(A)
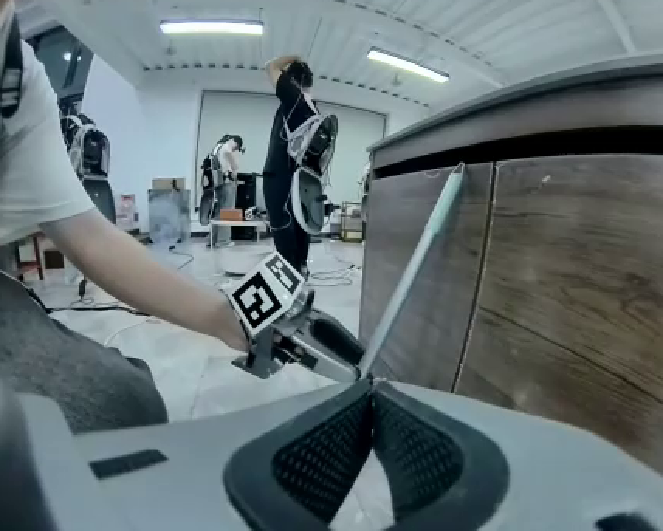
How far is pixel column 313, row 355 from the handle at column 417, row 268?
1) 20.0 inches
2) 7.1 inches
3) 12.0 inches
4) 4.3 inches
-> 2) 7.1 inches
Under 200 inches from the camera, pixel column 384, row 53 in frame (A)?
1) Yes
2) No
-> 1) Yes
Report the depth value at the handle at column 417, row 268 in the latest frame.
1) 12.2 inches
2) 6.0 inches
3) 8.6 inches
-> 1) 12.2 inches
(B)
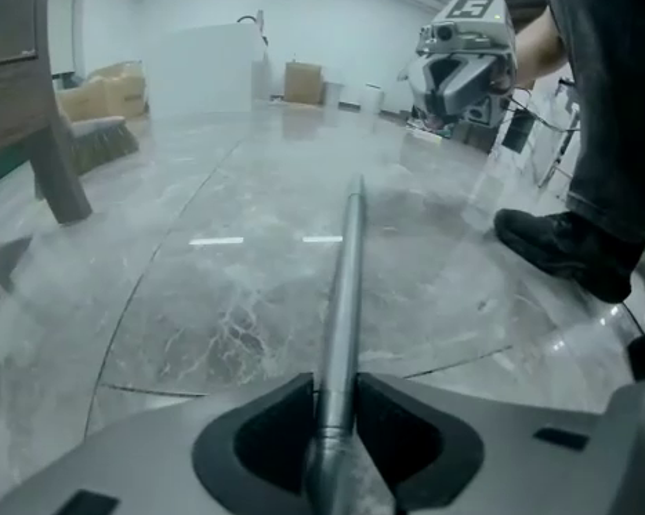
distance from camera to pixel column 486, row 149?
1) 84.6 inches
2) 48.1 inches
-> 1) 84.6 inches
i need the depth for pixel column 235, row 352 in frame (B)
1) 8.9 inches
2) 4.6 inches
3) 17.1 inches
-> 2) 4.6 inches
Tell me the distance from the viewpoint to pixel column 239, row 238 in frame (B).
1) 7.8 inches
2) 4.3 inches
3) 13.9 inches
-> 1) 7.8 inches
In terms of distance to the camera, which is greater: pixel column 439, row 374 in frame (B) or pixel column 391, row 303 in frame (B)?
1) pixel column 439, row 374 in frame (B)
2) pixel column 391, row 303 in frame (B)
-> 2) pixel column 391, row 303 in frame (B)
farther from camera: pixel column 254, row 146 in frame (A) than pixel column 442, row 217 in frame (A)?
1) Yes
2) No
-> 1) Yes
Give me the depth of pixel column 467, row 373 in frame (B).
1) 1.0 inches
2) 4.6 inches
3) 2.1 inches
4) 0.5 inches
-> 2) 4.6 inches
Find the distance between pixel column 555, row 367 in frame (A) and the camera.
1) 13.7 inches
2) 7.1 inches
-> 2) 7.1 inches
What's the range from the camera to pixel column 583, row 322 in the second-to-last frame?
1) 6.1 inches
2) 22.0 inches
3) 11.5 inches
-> 1) 6.1 inches
